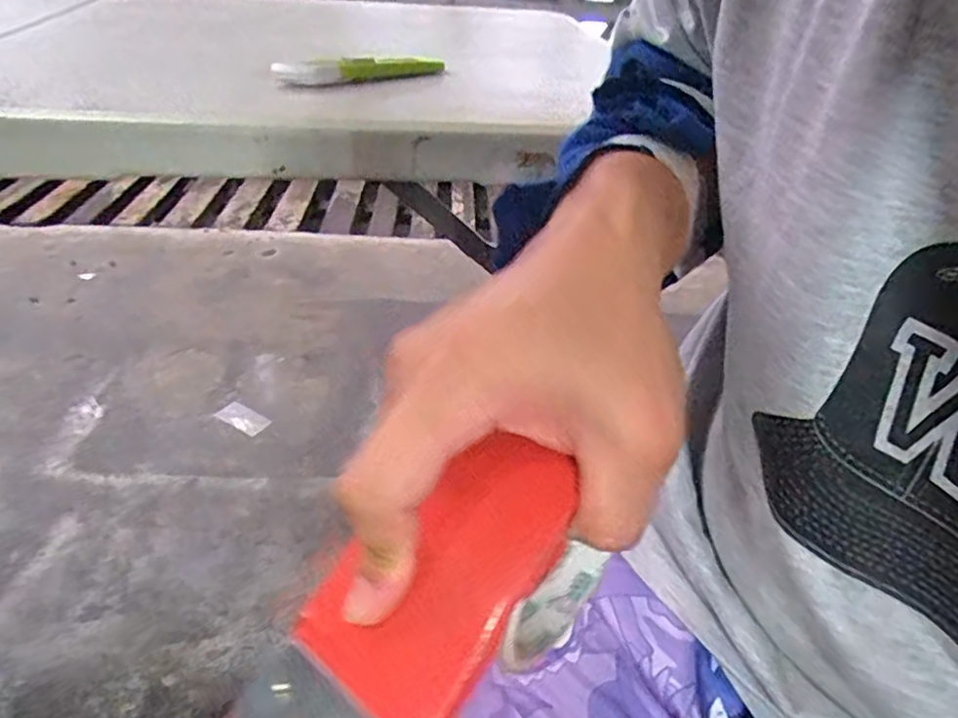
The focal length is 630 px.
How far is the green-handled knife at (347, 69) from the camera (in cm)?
53.0
